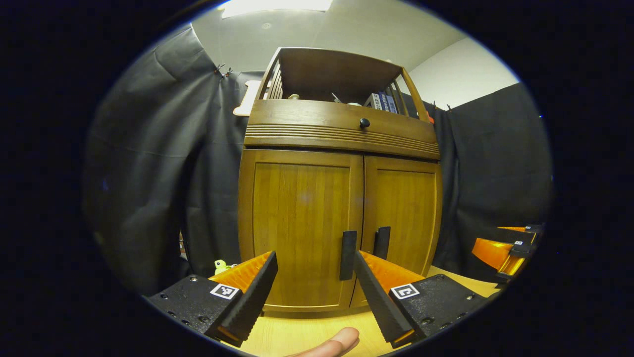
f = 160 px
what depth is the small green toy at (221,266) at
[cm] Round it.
39 centimeters
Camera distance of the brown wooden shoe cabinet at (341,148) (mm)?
356 millimeters
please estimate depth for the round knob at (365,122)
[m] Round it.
0.35 meters
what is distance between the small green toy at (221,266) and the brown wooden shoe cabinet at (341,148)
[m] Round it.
0.56 meters
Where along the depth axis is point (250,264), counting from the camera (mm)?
109 millimeters
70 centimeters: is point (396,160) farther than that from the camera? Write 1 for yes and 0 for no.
0
